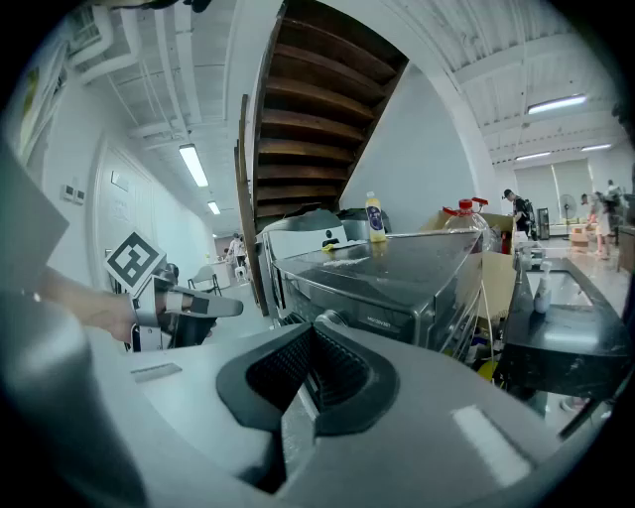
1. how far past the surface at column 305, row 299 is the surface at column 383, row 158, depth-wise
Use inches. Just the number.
40.5
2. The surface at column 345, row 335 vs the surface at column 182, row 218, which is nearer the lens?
surface at column 345, row 335
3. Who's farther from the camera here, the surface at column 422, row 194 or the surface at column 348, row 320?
surface at column 422, row 194
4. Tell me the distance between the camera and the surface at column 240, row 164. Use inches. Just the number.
62.2
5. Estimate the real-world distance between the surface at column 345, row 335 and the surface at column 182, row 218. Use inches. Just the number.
142.0
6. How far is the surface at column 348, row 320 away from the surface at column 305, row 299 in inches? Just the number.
4.8
